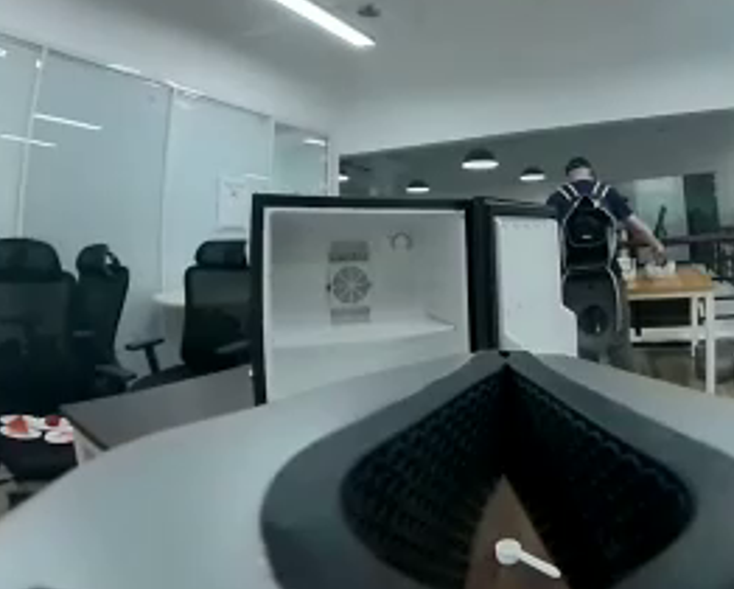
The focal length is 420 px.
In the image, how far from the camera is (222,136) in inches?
153.85

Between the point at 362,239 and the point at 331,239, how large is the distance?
0.230ft

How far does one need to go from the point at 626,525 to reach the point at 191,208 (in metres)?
4.08

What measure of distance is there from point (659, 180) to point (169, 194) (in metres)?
4.68

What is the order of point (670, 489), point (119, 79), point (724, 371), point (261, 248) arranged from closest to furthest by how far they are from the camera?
point (670, 489) < point (261, 248) < point (724, 371) < point (119, 79)

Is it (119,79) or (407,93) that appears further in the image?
(407,93)

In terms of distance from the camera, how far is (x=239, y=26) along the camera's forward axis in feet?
12.58

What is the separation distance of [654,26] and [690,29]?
0.35 m

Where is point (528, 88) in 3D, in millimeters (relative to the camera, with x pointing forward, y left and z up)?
(3499, -1493, 1933)

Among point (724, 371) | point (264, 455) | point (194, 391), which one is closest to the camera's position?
point (264, 455)

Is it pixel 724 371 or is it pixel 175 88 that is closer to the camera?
pixel 724 371

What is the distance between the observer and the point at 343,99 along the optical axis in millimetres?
4794

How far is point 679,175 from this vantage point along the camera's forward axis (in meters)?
3.45

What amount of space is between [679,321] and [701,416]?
14.109 ft

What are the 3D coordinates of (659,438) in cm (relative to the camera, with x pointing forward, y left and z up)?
(6.8, -5.0, -3.0)

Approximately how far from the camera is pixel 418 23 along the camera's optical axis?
159.72 inches

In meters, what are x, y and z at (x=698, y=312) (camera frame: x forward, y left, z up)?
(2.938, -2.694, -0.342)

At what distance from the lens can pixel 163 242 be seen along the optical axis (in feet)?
11.73

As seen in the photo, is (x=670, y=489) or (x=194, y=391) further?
(x=194, y=391)

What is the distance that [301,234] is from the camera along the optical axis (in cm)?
96.3

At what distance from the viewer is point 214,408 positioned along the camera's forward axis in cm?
111.4

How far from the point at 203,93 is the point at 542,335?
12.517ft

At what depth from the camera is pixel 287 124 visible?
14.654 ft
